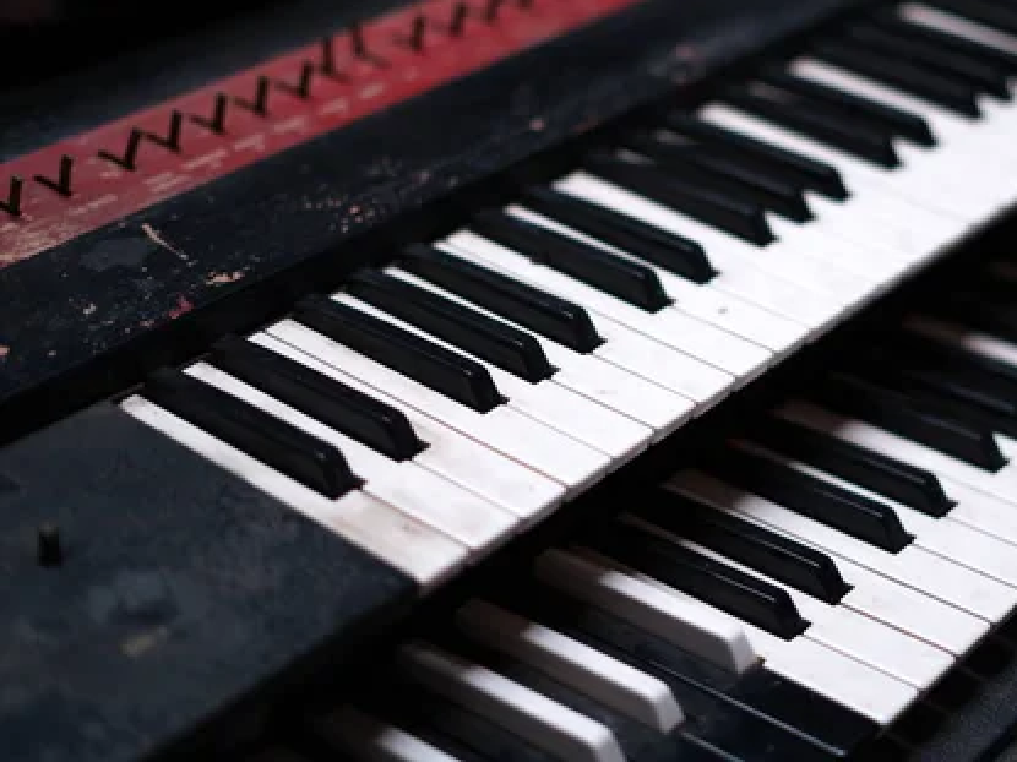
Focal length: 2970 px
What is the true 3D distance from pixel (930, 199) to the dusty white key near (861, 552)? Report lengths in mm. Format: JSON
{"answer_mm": 153}
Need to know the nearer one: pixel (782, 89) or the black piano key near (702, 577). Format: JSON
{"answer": "black piano key near (702, 577)"}
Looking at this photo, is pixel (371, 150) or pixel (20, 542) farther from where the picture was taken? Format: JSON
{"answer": "pixel (371, 150)"}
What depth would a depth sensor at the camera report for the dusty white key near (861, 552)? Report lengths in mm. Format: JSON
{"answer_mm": 936}
